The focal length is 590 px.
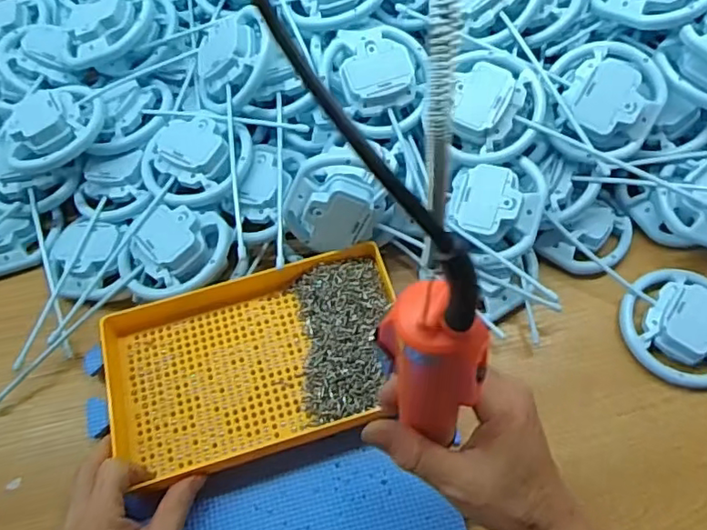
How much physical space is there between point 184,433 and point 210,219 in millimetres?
184

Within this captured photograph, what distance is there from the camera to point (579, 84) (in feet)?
1.671

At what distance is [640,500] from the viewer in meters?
0.461

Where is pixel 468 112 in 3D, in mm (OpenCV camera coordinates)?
(97, -130, 503)

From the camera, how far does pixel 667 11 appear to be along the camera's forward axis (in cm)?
51.6

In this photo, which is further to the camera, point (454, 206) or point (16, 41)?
point (16, 41)

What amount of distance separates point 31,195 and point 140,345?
0.193m

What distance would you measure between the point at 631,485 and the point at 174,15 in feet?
2.012

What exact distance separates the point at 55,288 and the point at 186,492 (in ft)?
0.744

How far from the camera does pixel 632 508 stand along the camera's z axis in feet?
1.503

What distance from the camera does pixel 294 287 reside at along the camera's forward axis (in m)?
0.534

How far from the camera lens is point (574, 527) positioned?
321 mm

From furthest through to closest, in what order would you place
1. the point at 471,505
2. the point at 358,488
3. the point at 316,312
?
the point at 316,312 > the point at 358,488 > the point at 471,505

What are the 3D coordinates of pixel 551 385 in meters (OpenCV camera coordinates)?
(0.167, 0.101, 0.500)

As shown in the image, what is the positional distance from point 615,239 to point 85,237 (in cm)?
49.7

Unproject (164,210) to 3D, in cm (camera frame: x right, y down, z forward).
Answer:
(-16.8, -4.9, 52.9)

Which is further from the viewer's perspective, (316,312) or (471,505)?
(316,312)

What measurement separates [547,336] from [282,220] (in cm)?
25.7

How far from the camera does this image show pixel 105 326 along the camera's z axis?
50.1 cm

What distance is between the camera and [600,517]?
0.453 metres

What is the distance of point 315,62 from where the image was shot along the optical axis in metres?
0.556

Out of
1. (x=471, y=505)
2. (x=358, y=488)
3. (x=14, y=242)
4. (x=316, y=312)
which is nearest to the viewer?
(x=471, y=505)
